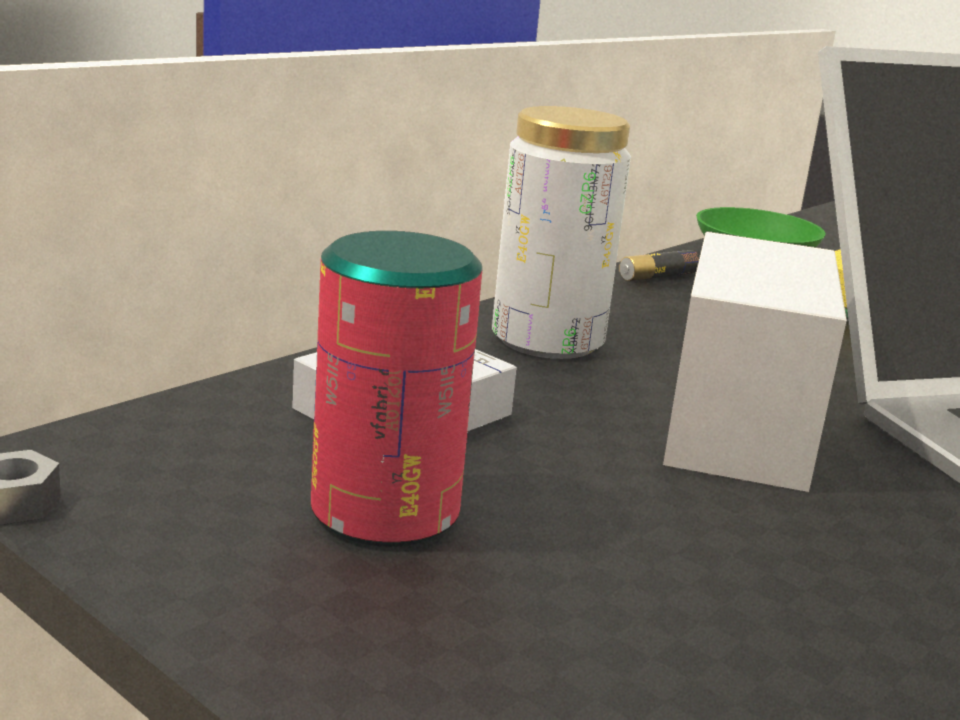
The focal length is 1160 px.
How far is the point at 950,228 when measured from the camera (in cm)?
69.9

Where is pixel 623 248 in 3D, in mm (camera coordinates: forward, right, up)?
(1454, 179, 139)

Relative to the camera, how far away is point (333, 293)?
1.506 feet

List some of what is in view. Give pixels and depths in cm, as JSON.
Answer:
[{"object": "box", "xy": [757, 361], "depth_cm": 55.8}, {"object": "battery", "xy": [659, 265], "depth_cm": 87.6}]

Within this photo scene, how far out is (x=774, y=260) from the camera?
0.623 m

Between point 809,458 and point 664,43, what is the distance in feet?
3.008

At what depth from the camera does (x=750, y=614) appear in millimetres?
470

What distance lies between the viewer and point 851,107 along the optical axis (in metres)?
0.687

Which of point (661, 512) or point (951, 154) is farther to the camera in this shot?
point (951, 154)

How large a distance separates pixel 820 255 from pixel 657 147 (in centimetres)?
82.6

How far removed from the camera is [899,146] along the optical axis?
695mm

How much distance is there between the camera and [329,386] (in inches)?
18.66

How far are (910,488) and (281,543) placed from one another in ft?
1.045

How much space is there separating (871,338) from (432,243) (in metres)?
0.309

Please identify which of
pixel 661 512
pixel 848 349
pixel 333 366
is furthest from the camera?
pixel 848 349

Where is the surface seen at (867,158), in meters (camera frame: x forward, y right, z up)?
(0.686, 0.228, 0.119)

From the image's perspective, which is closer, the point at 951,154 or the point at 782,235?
the point at 951,154

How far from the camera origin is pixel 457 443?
49.0 cm
